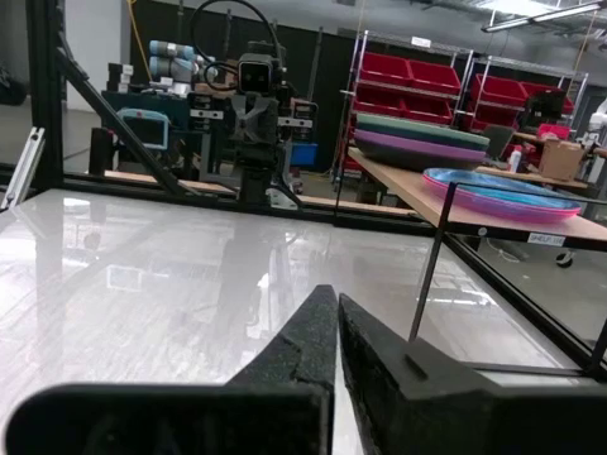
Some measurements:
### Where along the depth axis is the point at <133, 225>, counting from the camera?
Its depth is about 23.3 in.

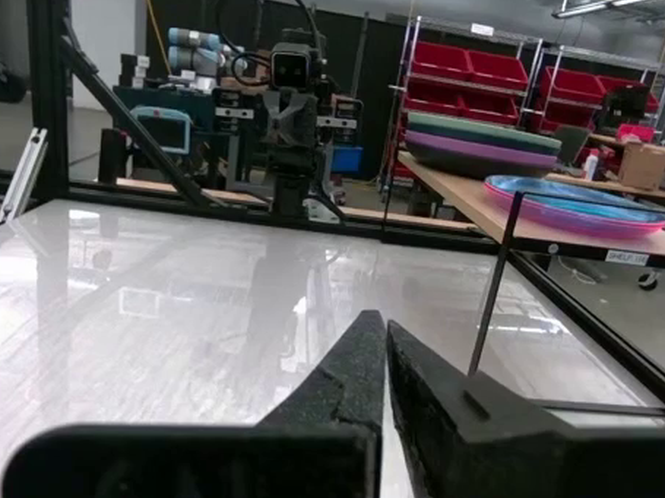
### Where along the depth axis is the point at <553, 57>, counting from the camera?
Its depth is about 156.9 in.

